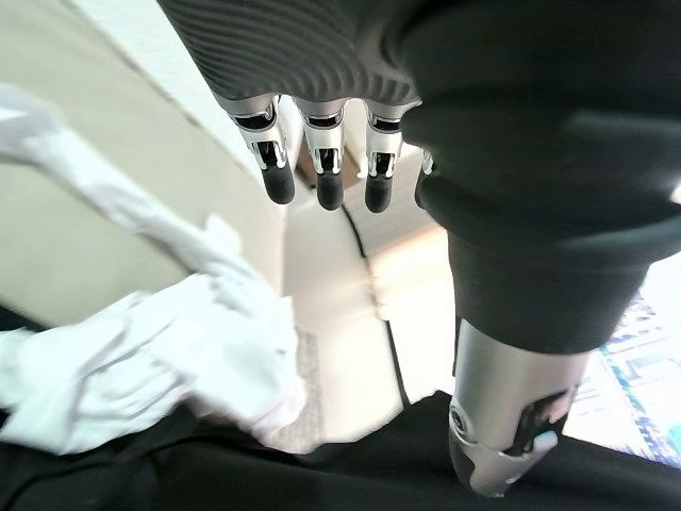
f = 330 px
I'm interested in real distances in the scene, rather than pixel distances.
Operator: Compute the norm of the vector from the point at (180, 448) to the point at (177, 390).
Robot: About 0.049 meters.
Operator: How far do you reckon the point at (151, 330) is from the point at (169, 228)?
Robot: About 0.118 meters.
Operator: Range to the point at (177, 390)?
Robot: About 0.300 meters.
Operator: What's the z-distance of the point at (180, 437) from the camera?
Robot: About 0.290 meters.
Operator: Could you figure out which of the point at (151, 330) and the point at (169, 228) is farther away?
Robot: The point at (169, 228).
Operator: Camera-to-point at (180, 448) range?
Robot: About 0.277 meters.
